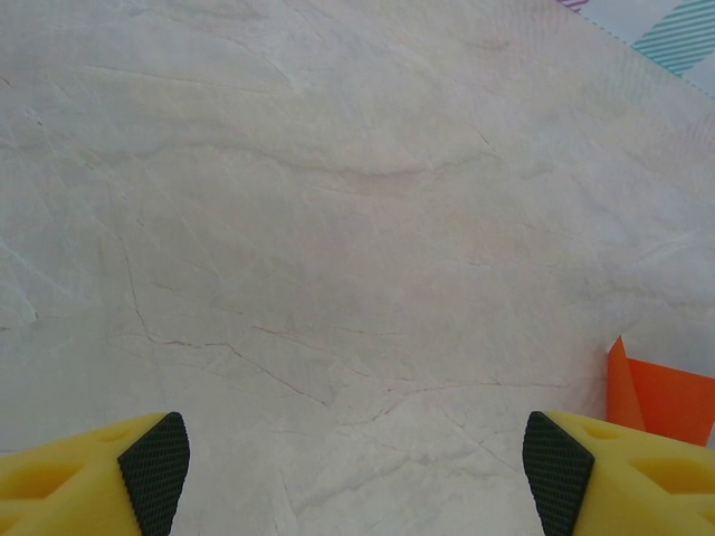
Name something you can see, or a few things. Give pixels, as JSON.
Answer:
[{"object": "paper", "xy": [668, 404]}]

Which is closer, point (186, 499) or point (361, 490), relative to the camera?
point (186, 499)

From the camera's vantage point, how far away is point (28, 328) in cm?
18.8

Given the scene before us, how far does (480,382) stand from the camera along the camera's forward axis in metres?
0.268

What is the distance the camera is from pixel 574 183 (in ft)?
1.241

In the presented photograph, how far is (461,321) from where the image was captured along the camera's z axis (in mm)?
279

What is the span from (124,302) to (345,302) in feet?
0.374

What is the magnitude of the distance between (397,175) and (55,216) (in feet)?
0.661

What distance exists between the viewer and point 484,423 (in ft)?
0.849

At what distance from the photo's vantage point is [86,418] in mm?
185

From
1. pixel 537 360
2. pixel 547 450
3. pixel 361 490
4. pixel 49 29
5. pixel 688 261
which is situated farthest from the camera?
pixel 688 261

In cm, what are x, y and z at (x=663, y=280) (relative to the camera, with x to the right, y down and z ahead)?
(27.2, 1.0, 37.9)

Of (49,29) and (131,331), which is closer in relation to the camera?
(131,331)

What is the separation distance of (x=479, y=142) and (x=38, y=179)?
296mm

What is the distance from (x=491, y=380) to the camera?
0.891 ft

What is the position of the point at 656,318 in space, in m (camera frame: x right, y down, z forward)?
(0.250, 0.041, 0.356)

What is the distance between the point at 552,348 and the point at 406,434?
0.131 metres

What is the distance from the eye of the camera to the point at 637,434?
7.6 cm
